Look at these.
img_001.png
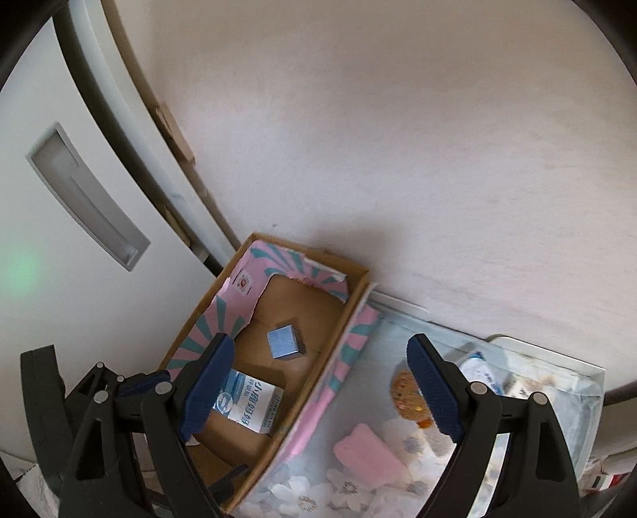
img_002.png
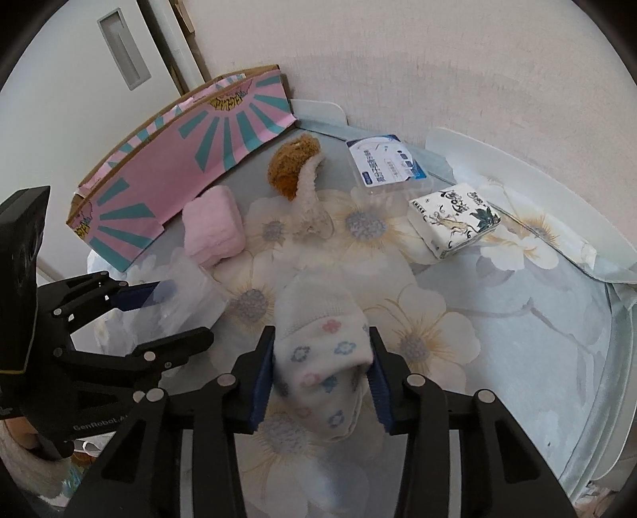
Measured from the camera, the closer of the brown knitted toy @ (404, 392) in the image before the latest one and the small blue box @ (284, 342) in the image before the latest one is the brown knitted toy.
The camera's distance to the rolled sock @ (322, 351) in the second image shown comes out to 8.7 centimeters.
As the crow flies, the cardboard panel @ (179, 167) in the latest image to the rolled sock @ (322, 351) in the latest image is 22.8 centimeters.
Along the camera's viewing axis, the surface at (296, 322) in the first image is 32.7 centimeters out.
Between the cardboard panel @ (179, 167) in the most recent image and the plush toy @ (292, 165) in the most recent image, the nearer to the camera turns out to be the plush toy.
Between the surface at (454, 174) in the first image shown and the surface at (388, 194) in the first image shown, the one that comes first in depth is the surface at (454, 174) in the first image shown.
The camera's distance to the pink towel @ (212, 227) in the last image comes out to 16.6 centimeters.
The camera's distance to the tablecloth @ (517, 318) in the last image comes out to 11.2 centimeters.
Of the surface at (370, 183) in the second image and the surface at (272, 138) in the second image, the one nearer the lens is the surface at (370, 183) in the second image.
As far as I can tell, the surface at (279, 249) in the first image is 28.6 centimeters from the camera.
